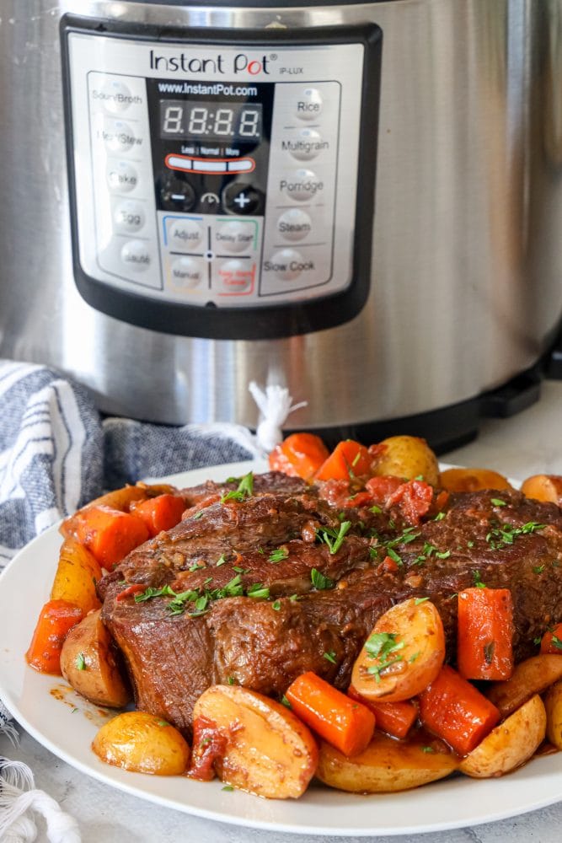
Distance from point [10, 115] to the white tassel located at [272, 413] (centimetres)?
The distance is about 16.6 cm.
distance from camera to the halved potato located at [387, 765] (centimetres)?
Around 51.8 cm.
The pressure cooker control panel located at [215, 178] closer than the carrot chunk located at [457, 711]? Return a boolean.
False
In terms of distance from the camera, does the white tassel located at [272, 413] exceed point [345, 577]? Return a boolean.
True
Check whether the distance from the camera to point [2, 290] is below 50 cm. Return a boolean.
False
